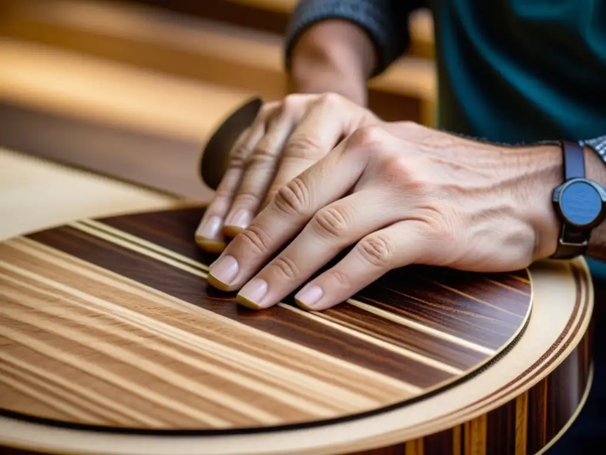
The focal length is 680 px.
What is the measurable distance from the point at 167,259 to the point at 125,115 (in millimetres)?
2764

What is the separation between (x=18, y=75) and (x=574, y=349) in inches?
150

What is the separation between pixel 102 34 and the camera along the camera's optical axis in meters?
3.91

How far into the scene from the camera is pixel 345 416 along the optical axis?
0.49 m

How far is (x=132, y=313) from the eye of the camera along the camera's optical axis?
0.62 metres

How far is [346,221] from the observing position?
671mm

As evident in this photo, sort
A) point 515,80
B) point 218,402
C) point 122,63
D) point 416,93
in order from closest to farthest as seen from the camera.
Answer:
point 218,402 < point 515,80 < point 416,93 < point 122,63

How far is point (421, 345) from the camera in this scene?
0.59 metres

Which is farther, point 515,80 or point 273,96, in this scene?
point 273,96

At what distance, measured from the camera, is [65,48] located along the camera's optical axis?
13.2 ft

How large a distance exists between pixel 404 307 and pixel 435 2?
603 millimetres

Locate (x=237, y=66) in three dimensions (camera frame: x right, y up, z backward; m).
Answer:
(-0.33, 0.81, -3.47)

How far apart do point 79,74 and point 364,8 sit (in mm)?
2987

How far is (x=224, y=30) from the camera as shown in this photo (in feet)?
12.2

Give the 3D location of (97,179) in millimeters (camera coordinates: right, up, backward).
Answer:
(-316, 74, -1054)

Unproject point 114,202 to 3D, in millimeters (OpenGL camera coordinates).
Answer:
(-264, 35, -957)

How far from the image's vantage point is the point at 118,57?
3.87 m

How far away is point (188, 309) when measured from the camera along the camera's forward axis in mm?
637

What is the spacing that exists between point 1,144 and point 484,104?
7.68ft

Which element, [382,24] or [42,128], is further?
[42,128]

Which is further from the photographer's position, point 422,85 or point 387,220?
point 422,85

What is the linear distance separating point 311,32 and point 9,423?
0.87m

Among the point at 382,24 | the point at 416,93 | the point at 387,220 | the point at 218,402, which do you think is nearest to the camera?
the point at 218,402
